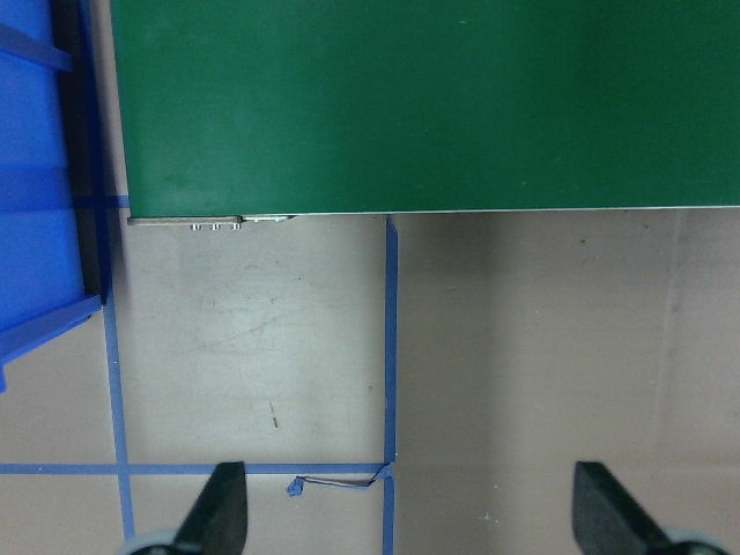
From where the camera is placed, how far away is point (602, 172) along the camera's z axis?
1.229 feet

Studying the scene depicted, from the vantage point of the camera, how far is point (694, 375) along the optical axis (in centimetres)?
47.5

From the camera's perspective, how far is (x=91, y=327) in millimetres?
459

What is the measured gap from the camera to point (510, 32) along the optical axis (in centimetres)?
35.8

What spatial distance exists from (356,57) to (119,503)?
437mm

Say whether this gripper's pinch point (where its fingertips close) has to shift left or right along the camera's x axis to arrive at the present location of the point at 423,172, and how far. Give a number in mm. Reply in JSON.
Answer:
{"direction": "right", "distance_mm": 23}

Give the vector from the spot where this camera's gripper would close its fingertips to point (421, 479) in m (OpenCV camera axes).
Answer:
(0.032, 0.125, 0.329)

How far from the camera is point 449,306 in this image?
46.1cm

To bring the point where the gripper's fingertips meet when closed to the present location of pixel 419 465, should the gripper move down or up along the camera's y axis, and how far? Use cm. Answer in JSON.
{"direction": "down", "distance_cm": 11.1}

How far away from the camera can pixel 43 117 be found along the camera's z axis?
15.58 inches

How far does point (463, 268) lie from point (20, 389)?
400 mm

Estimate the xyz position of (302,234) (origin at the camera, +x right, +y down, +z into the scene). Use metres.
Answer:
(-0.059, -0.038, 0.447)

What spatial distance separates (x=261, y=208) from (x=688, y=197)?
0.982ft

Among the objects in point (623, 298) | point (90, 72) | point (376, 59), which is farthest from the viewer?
point (623, 298)

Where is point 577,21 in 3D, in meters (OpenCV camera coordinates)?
(0.137, -0.173, 0.358)

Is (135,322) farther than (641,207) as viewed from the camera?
Yes

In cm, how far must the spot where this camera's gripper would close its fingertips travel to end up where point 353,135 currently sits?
26.1

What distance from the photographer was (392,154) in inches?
14.58

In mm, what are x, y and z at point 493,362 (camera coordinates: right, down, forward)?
(105, 73, 470)

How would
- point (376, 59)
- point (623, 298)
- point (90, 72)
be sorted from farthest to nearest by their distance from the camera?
point (623, 298), point (90, 72), point (376, 59)

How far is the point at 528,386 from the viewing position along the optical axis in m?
0.475

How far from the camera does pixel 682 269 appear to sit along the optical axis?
1.502 feet

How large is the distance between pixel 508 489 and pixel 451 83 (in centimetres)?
35.8

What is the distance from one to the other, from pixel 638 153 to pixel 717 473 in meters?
0.322

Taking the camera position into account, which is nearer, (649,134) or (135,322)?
(649,134)

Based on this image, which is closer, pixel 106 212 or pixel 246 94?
pixel 246 94

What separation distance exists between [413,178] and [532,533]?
355 millimetres
